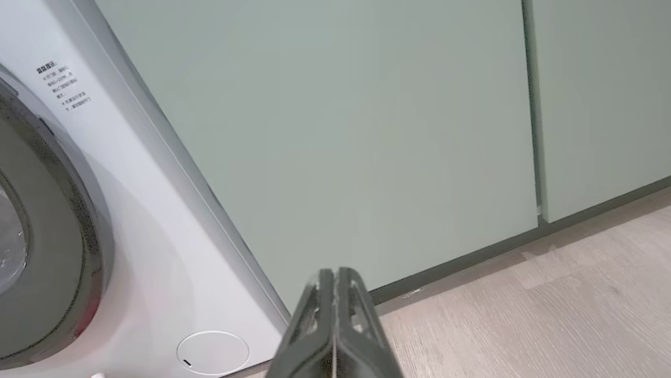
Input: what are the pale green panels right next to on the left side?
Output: They're next to a white front-loading machine with a round door.
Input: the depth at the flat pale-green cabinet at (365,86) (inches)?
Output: 19.6
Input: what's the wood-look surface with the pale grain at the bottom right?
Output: It's the floor.
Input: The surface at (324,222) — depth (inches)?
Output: 22.5
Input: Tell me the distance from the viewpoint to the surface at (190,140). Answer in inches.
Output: 19.3
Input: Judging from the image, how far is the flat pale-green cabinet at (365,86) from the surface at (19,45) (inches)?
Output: 14.1
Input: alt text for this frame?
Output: A tilted wrist-camera view of a gripper in front of a white front-loading machine and pale green cabinet panels.
